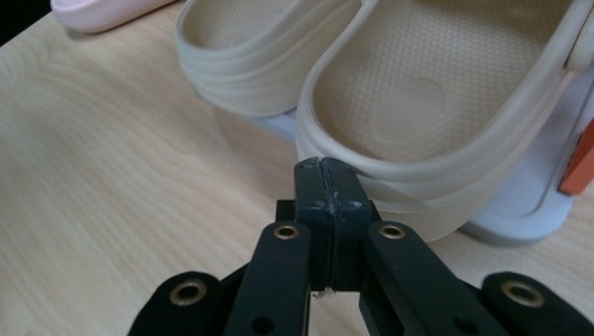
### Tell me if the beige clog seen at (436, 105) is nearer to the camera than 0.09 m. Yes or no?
No.

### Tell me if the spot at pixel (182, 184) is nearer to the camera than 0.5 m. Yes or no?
Yes.

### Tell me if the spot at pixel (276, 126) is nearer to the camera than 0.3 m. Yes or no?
Yes.

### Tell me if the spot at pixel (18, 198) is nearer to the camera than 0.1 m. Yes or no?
No.

